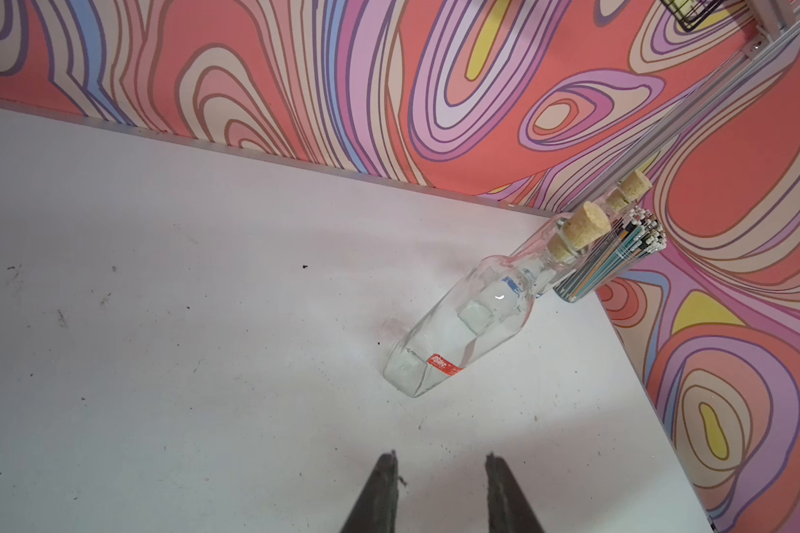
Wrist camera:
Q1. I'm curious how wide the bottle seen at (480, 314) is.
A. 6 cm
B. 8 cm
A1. A.

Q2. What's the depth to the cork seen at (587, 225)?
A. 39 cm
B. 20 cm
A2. B.

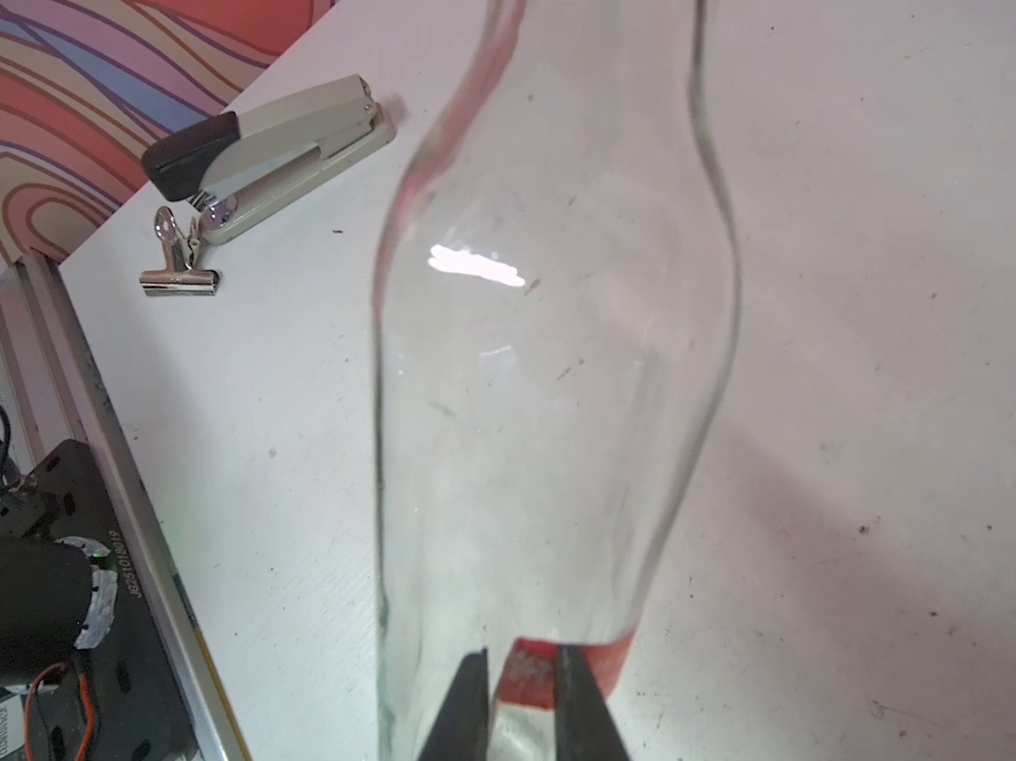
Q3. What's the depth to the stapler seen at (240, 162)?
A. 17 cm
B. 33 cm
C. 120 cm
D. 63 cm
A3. B.

